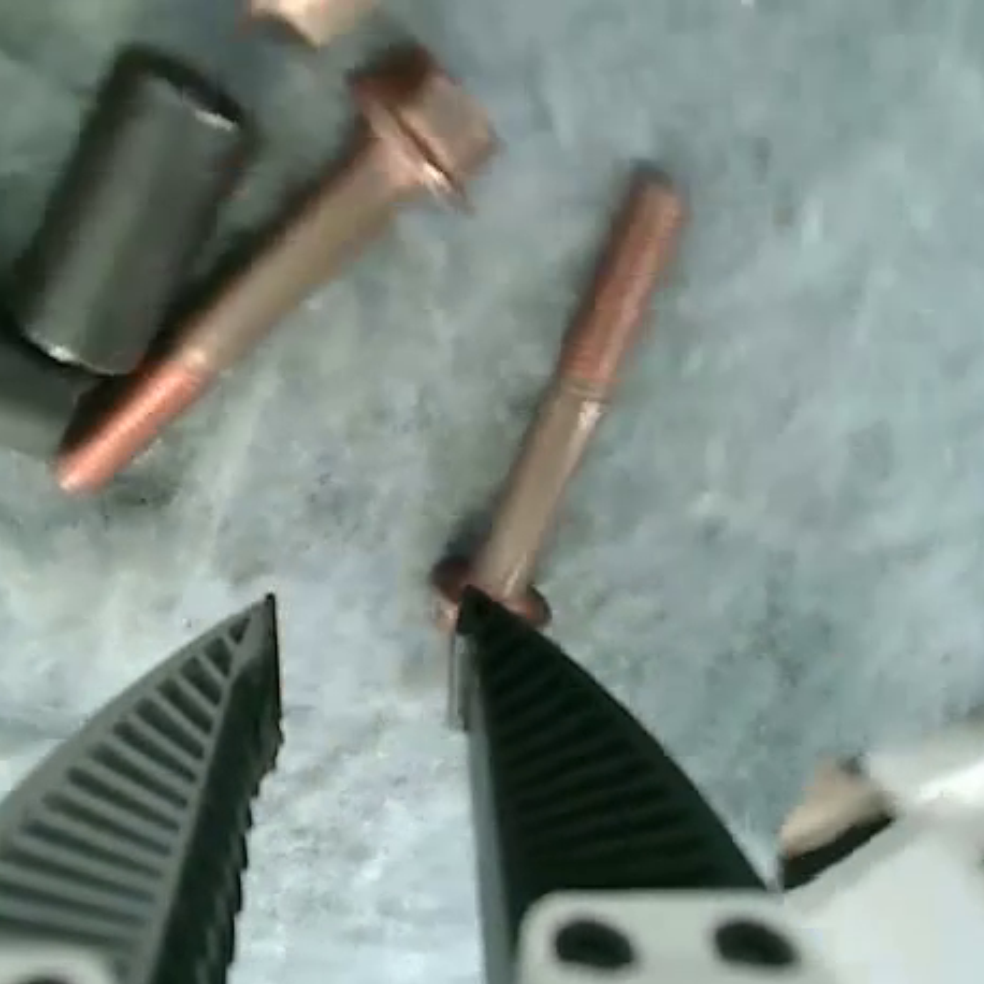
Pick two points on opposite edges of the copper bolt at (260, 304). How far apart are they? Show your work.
True size ≈ 7.3 cm
Opposite edges: (113, 476), (452, 81)
Size in the image = sqrt((452 - 113)^2 + (476 - 81)^2) = 521 px
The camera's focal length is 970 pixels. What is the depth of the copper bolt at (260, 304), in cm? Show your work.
Distance from the camera = focal length * true size / size in the image = 970 * 7.3 / 521 = 13.6 cm
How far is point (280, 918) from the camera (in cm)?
21.4
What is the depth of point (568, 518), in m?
0.17
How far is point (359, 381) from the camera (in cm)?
14.6
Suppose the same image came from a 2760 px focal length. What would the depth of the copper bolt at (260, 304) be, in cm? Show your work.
Distance from the camera = focal length * true size / size in the image = 2760 * 7.3 / 521 = 38.7 cm
